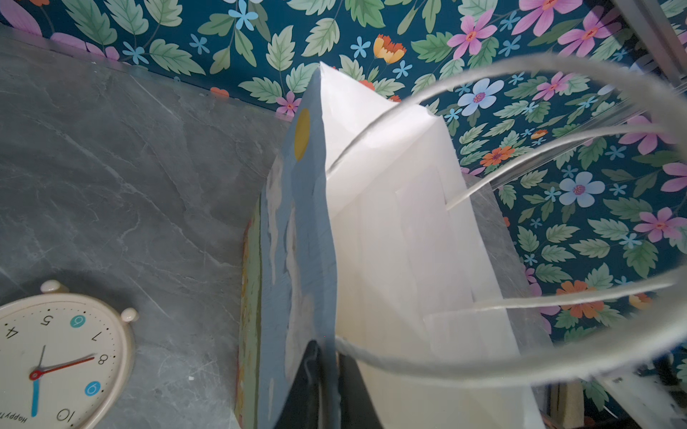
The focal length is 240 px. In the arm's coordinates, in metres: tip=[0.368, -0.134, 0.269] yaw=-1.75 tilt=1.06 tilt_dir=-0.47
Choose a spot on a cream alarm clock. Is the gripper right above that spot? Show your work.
Cream alarm clock: pixel (65, 337)
Going straight down, the gripper lands at: (279, 359)
Error right in the image: about -0.153 m
Error up in the image: about 0.019 m
Image right, in the arm's axes = (cos(yaw), sin(yaw)) = (cos(-1.75), sin(-1.75)) = (-0.178, -0.984)
Image up, in the arm's axes = (-sin(yaw), cos(yaw)) = (0.984, -0.178)
Move = error right * image right + error up * image up = -0.153 * (-0.178, -0.984) + 0.019 * (0.984, -0.178) = (0.046, 0.147) m
Goal = tip + move = (0.368, -0.134) + (0.046, 0.147) = (0.414, 0.013) m
Distance to move = sqrt(0.046^2 + 0.147^2) = 0.154 m
Lined up (within 0.02 m)? 0.154 >= 0.02, so no
